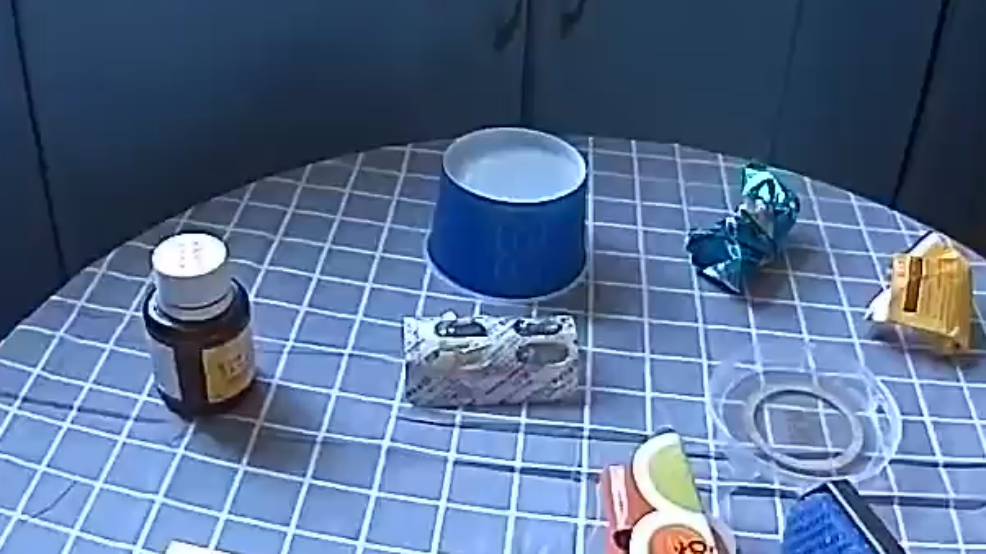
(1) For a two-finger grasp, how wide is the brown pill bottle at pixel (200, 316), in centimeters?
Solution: 4.3
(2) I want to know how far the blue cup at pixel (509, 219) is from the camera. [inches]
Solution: 18.3
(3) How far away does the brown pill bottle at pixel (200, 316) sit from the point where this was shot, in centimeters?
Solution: 39.7
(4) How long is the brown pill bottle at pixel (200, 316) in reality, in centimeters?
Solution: 7.6
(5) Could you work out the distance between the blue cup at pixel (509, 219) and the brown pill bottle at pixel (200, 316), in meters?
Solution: 0.153
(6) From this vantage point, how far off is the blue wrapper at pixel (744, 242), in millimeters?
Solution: 481
